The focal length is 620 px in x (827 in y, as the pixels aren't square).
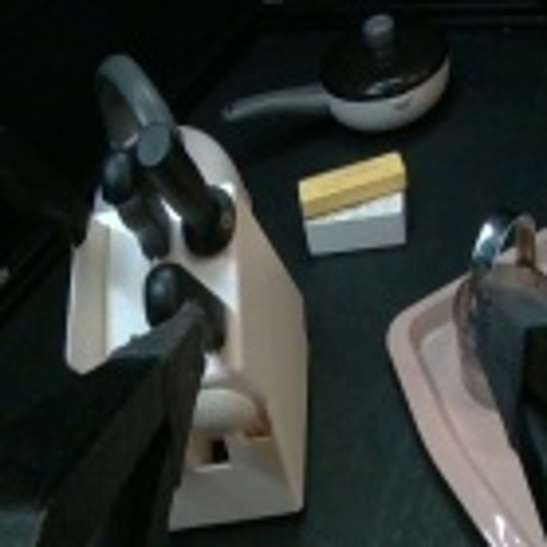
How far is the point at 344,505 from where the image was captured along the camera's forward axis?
0.354m

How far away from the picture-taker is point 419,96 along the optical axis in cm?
55.1

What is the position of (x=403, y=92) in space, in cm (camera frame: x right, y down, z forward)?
(11.8, -12.3, 54.8)

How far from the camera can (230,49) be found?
2.486ft

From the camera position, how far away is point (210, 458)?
1.161 feet

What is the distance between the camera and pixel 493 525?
310 mm

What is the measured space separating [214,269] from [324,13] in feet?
1.693

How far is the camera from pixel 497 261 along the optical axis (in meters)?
0.351

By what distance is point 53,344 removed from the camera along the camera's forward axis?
1.745 ft

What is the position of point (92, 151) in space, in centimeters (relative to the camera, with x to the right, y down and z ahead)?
(-18.7, -9.6, 64.9)

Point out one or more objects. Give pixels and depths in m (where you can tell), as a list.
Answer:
- black pan [383, 92]: 0.551 m
- white machine [269, 364]
- yellow block [360, 198]: 0.481 m

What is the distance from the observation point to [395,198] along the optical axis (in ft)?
1.549
